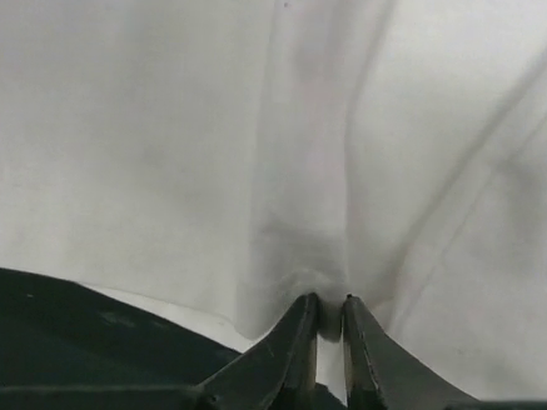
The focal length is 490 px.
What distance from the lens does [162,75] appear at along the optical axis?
0.451 feet

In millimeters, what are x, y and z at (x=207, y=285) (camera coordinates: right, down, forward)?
(-21, 26, 162)

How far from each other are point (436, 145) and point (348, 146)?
2.5 cm

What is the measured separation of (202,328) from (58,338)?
51 millimetres

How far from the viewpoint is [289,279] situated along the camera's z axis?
6.09 inches

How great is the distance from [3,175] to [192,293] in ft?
0.213

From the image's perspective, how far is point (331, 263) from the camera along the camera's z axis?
5.93 inches

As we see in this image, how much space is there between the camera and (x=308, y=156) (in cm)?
14.1

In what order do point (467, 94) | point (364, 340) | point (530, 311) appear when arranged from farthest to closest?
point (530, 311), point (467, 94), point (364, 340)

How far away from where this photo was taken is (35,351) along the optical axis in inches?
7.04

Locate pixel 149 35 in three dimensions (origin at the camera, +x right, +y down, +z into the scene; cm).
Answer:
(-3.1, -4.3, 13.4)

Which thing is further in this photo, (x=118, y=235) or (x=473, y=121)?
(x=118, y=235)

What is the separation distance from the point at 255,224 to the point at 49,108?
0.212ft

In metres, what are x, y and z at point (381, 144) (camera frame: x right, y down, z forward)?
(0.030, -0.017, 0.137)

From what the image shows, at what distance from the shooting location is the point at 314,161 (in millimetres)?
141

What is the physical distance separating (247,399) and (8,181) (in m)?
0.117

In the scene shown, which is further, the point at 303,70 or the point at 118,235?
the point at 118,235

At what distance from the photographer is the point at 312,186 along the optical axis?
0.144 m

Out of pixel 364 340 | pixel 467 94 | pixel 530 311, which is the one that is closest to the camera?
pixel 364 340

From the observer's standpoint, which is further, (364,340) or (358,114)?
(358,114)

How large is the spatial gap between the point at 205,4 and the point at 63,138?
0.056m

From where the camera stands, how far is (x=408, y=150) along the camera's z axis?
0.137 metres

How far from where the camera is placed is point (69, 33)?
137 mm
